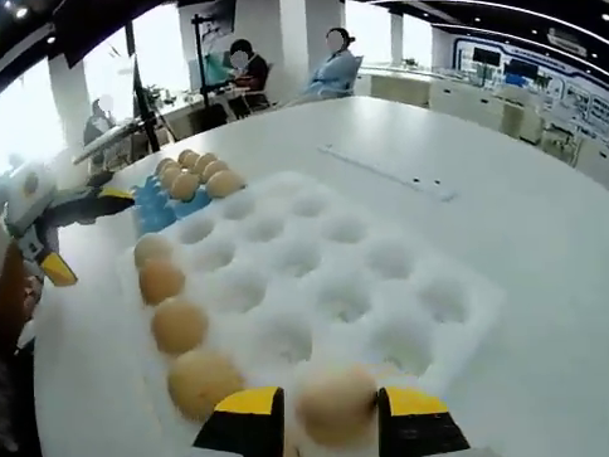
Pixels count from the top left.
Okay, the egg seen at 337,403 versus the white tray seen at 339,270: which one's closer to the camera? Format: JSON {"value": "egg"}
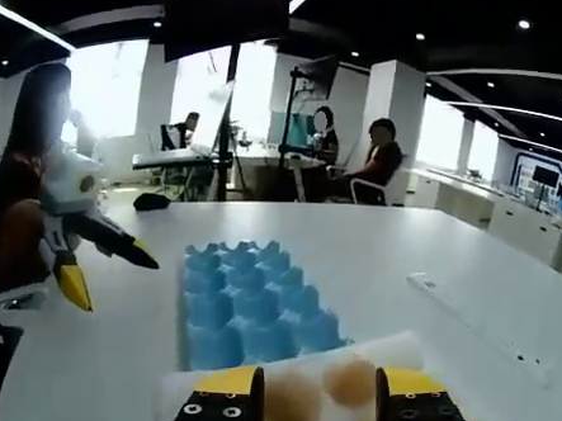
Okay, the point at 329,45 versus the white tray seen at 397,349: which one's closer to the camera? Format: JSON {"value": "white tray seen at 397,349"}
